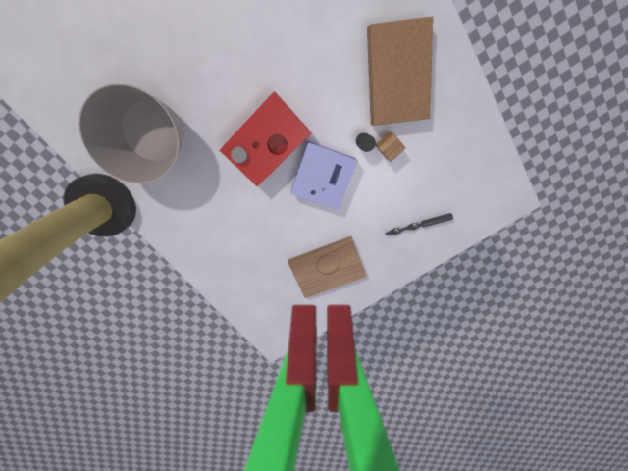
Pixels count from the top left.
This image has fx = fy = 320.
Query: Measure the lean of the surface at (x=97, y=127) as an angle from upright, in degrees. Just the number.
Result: 13
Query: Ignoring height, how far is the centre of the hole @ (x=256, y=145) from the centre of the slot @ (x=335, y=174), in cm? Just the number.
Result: 11.1
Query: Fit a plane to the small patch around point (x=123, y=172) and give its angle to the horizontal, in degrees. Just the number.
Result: 77
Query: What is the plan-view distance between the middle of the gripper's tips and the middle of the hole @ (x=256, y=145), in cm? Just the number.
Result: 7.1
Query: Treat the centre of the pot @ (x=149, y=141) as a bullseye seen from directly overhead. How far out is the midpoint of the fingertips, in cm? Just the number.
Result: 21.0
